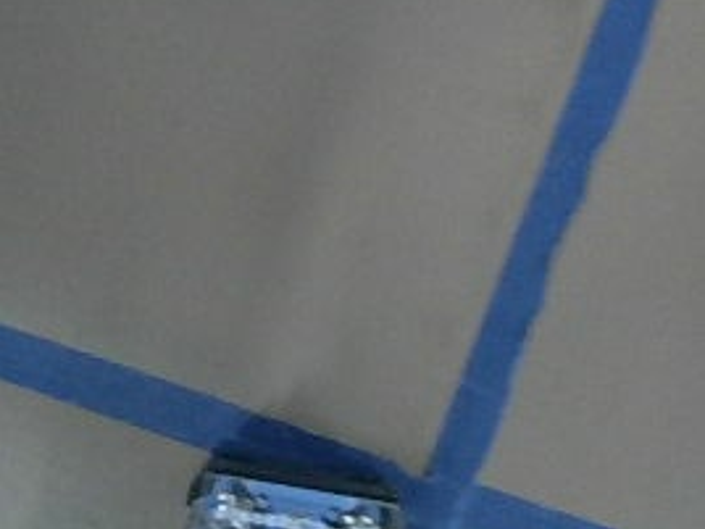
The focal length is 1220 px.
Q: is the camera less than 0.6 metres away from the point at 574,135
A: Yes
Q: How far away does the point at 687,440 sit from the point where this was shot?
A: 0.275 metres
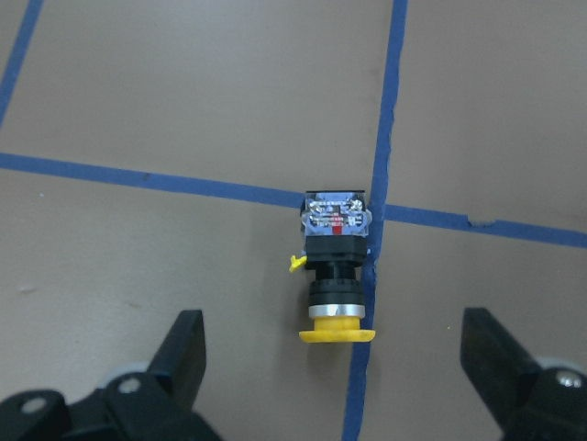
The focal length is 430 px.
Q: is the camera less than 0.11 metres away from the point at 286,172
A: No
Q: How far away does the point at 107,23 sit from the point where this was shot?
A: 0.279 metres
